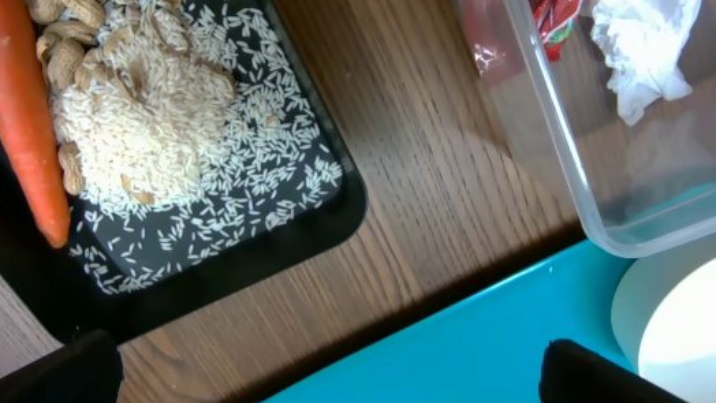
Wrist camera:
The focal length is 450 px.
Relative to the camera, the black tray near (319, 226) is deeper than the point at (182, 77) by 35mm.
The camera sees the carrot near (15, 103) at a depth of 202mm.
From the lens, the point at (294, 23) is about 228mm away.
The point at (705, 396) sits 273mm from the camera.
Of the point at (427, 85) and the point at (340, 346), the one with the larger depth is the point at (340, 346).
